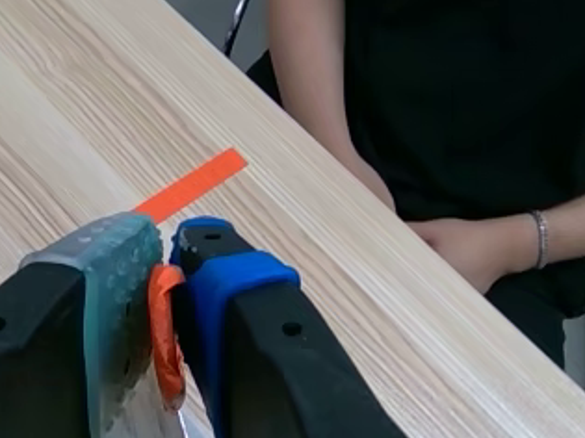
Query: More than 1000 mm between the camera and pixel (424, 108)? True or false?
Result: False.
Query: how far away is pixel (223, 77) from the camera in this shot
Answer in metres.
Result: Approx. 0.598 m.
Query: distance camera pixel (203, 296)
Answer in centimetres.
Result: Approx. 10.5 cm.
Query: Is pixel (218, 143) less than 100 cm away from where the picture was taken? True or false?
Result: True.
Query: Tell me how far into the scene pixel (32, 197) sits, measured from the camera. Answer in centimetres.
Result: Approx. 48.6 cm.
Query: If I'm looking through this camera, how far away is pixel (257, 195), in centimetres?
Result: Approx. 54.3 cm.
